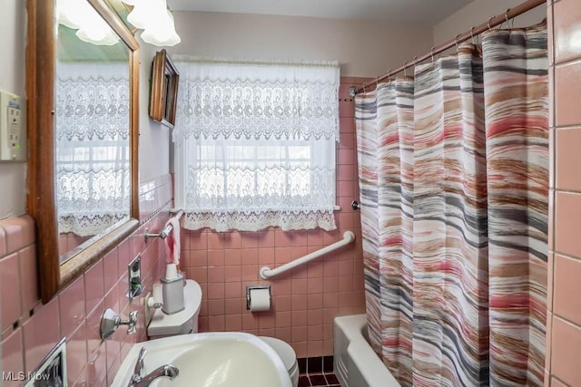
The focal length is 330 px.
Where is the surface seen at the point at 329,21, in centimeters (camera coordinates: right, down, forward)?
(25, -112, 216)

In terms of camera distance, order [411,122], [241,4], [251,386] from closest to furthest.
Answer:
[251,386] → [411,122] → [241,4]

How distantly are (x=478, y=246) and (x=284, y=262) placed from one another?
4.16ft

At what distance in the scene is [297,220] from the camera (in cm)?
214

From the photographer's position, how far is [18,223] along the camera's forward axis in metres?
0.53

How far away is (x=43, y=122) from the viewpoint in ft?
1.86

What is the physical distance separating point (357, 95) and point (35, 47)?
1.81m

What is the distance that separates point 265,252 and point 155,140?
3.19ft

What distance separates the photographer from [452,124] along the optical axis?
4.18 feet

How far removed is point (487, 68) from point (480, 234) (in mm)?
559

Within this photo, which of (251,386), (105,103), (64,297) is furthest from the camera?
(251,386)

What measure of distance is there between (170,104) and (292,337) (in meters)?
1.65

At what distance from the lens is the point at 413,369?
1.53m

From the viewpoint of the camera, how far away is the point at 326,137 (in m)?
2.11

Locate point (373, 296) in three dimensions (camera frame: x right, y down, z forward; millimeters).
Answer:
(492, 613, 1960)

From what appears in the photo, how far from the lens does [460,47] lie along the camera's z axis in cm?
121

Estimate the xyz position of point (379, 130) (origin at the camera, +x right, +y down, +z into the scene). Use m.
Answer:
(0.49, -0.34, 1.82)

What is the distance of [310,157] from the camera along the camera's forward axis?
211cm

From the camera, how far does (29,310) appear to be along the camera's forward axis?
0.55 meters

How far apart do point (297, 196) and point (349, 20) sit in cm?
122

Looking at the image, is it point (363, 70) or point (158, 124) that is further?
point (363, 70)

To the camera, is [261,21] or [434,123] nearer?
[434,123]

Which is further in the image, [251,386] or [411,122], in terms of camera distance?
[411,122]
